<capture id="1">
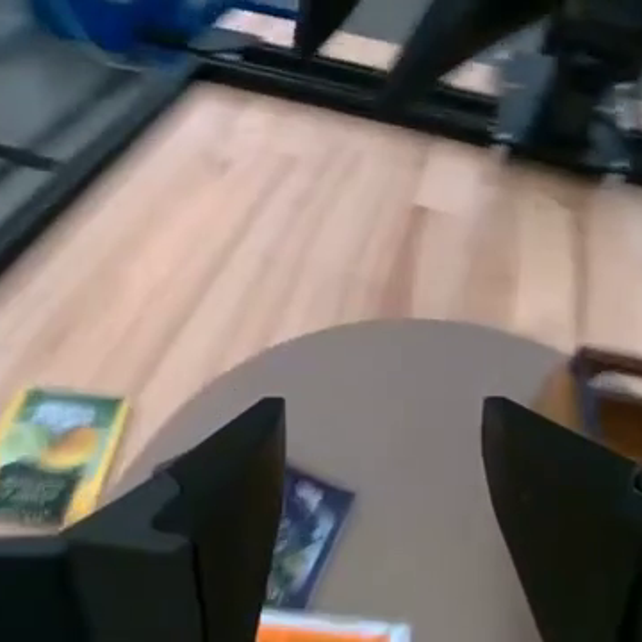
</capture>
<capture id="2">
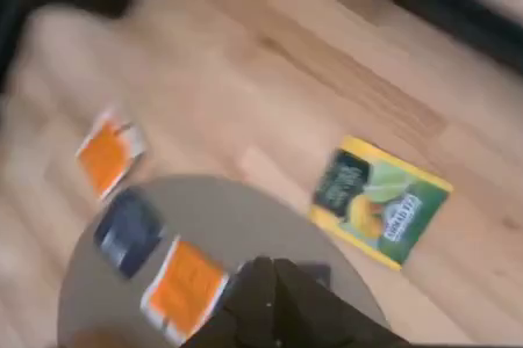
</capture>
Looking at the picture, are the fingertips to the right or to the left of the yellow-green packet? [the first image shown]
Right.
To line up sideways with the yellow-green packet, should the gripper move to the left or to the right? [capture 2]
Right.
